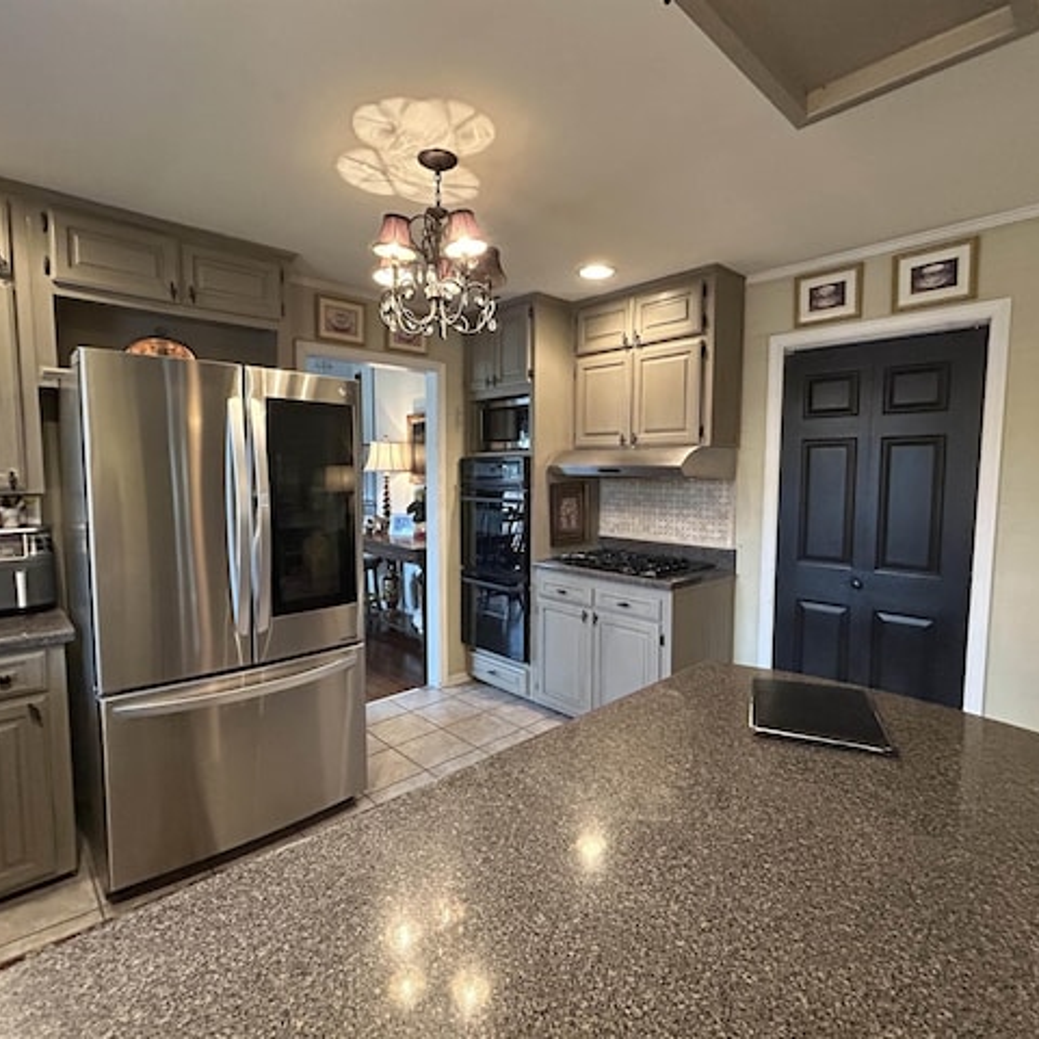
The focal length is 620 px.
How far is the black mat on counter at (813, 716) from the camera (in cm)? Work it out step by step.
Endpoints: (748, 724), (895, 747)
Actual span ≈ 31.9 cm
Apparent span = √((895 - 748)² + (747 - 724)²) = 149 px
Distance = focal length · actual span / apparent span = 620 · 31.9 / 149 = 132.7 cm
